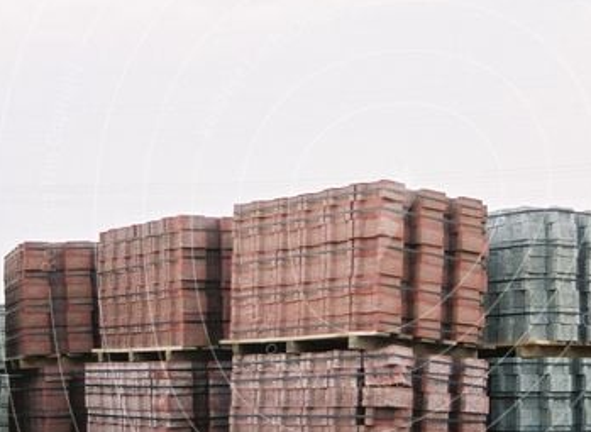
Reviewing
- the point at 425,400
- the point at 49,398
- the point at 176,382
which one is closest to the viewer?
the point at 425,400

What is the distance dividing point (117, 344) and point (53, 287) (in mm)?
2247

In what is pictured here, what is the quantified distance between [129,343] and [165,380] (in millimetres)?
1357

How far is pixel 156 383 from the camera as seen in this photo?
14176mm

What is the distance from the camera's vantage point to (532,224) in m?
13.1

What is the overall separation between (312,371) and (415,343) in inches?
45.4

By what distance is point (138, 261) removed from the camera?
15212 millimetres

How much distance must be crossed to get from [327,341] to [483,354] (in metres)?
2.10

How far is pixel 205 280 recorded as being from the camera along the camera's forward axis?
568 inches

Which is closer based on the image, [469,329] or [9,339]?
[469,329]

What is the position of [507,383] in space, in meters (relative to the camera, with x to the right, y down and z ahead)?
(2.44, 1.93, 12.82)

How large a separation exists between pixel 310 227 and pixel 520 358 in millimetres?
2911

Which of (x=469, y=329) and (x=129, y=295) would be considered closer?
(x=469, y=329)

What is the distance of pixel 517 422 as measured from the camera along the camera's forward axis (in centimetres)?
1261

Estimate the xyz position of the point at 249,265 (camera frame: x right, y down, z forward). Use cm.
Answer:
(-53, 58, 1330)

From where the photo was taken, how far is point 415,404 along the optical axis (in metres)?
11.8

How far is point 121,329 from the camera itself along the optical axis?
50.9ft

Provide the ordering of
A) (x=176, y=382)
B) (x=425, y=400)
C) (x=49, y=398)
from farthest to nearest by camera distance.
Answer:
(x=49, y=398), (x=176, y=382), (x=425, y=400)

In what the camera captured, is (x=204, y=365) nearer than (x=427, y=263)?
No

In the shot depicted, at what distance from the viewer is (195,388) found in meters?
14.1

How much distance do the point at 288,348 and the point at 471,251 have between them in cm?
230

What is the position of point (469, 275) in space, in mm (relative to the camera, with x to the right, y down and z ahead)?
(1932, 656, 12409)

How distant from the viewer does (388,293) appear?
38.3ft
